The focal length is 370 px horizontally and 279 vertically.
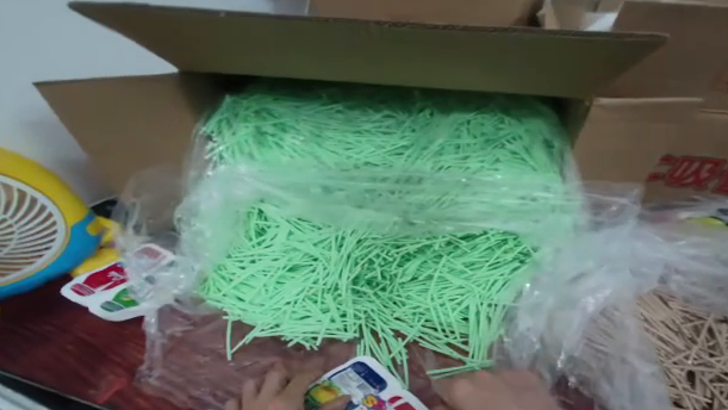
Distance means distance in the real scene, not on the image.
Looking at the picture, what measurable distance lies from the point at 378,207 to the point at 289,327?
0.226 m

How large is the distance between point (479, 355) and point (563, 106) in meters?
0.468

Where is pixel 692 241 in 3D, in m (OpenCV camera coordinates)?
(0.424, 0.059, 0.443)

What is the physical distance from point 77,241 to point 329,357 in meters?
0.396

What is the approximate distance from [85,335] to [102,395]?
0.392 feet

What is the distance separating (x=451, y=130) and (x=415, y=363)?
0.415m

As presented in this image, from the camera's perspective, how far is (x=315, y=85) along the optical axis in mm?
608

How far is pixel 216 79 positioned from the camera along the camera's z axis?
1.854ft

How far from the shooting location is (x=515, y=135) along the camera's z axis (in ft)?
1.802

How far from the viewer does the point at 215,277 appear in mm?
492

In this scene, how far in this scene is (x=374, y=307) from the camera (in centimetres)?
44.6

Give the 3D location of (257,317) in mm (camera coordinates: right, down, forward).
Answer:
(-126, 178, 435)

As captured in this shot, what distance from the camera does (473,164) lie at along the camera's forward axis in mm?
527

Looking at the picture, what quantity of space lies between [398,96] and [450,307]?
1.361ft

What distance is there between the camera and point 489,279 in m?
0.453

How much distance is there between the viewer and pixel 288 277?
0.469 m

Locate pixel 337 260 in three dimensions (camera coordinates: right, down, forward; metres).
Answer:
(-0.032, 0.093, 0.462)

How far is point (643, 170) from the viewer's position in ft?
1.769
